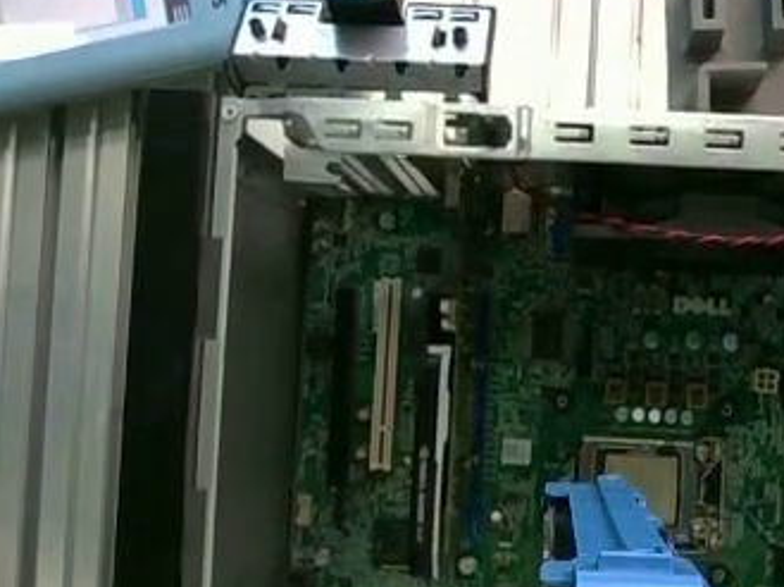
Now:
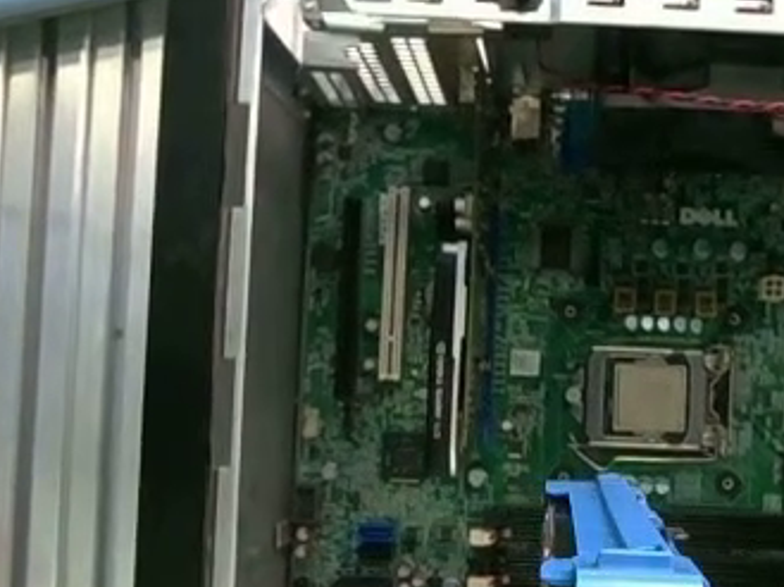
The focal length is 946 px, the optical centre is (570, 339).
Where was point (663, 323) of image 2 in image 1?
[654, 414]
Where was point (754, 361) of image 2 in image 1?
[746, 452]
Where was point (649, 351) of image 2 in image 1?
[640, 443]
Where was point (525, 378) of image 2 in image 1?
[516, 466]
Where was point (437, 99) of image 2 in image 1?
[428, 191]
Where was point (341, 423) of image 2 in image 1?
[333, 510]
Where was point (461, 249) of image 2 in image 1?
[445, 352]
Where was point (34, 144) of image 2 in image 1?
[42, 227]
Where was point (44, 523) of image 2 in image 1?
out of view
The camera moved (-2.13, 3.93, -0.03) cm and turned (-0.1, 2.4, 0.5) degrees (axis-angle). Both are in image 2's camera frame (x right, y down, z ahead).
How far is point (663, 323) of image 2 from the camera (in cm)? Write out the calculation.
Match in image 1: (654, 414)
Lens distortion: small
Without the rotation = (654, 414) rotated by (0.1, -2.4, -0.5) degrees = (615, 412)
Parallax in y = 412 - 323 = 89 px
Pixels from centre = 412 - 339 = 73 px
Depth = (focal length * move down - pixels from centre * move ahead) / parallax = (946 * 3.93 - 73 * (-0.03)) / 89 = (3717.78 - (-2.19)) / 89 = 3719.97 / 89 = 41.8 cm
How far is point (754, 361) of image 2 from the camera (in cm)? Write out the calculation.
Match in image 1: (746, 452)
Lens distortion: small
Without the rotation = (746, 452) rotated by (0.1, -2.4, -0.5) degrees = (706, 448)
Parallax in y = 448 - 361 = 87 px
Pixels from centre = 448 - 339 = 109 px
Depth = (focal length * move down - pixels from centre * move ahead) / parallax = (946 * 3.93 - 109 * (-0.03)) / 87 = (3717.78 - (-3.27)) / 87 = 3721.05 / 87 = 42.8 cm
